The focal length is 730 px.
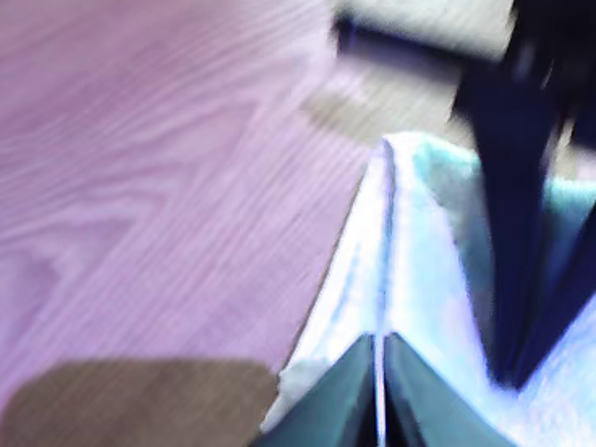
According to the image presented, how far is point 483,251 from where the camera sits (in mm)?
261

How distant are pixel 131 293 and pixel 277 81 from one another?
0.368ft

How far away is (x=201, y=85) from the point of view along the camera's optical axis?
1.029 ft

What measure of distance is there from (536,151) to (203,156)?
143mm

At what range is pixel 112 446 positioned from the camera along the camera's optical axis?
0.24m

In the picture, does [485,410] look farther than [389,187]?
No

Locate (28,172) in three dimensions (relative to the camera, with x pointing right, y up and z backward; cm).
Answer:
(-10.2, 2.0, -28.8)

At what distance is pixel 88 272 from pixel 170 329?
3.7cm

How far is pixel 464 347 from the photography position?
243mm

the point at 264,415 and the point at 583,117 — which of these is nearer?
the point at 583,117

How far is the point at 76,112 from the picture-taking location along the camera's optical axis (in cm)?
30.4

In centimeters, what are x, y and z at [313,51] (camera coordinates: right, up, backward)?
(0.7, 7.7, -32.6)

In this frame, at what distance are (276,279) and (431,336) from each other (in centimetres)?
6.0

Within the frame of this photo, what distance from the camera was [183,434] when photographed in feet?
0.78

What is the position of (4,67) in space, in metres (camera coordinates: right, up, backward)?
(-0.122, 0.065, -0.315)

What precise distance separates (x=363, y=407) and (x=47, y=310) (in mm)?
180

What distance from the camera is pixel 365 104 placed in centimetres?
31.1

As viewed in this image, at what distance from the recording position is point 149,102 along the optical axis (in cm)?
30.8

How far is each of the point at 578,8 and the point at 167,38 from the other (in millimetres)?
192

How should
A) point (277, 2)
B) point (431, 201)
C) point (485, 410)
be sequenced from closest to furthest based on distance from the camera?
point (485, 410)
point (431, 201)
point (277, 2)

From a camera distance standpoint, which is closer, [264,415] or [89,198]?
[264,415]

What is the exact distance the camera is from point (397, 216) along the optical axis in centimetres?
27.0

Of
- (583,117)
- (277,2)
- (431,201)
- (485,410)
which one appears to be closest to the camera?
(583,117)
